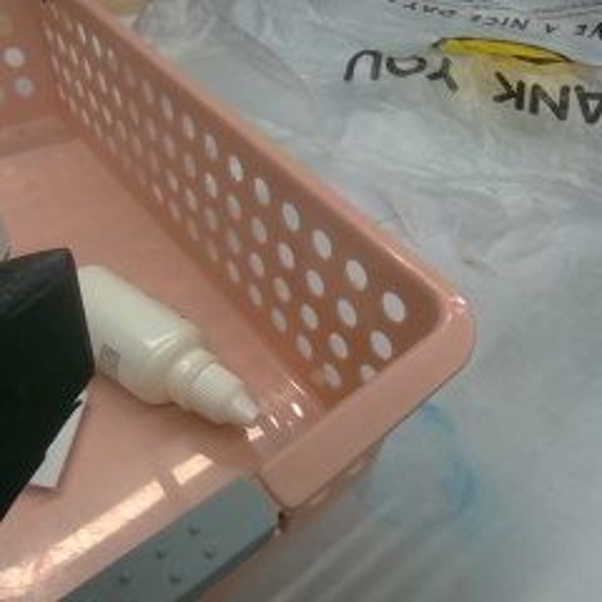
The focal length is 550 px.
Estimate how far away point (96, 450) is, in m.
0.18
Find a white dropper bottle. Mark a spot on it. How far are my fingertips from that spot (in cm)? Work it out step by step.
Where the fingertips would meet: pixel (355, 278), depth ≈ 10.8 cm
White dropper bottle: pixel (149, 344), depth ≈ 17.5 cm
Forward = object depth - fingertip depth = 17.5 - 10.8 = 6.7 cm
Right of the fingertips ≈ -6.3 cm
Down from the fingertips ≈ 1.9 cm
Total distance = √(forward² + right² + down²) = √(6.7² + (-6.3)² + 1.9²) = 9.4 cm
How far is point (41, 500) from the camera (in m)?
0.17
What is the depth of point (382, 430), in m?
0.11
